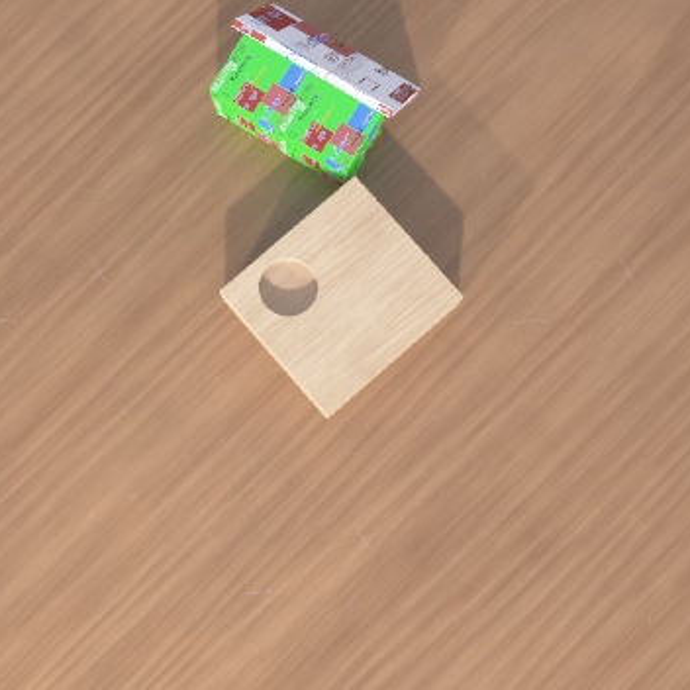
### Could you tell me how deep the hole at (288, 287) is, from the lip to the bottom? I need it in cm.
1.4

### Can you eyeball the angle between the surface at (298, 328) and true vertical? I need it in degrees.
90

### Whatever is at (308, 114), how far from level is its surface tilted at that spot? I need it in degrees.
0

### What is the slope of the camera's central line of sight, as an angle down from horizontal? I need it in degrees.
83

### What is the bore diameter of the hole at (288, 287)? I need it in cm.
4.0

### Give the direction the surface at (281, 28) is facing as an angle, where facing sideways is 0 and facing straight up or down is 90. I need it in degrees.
36

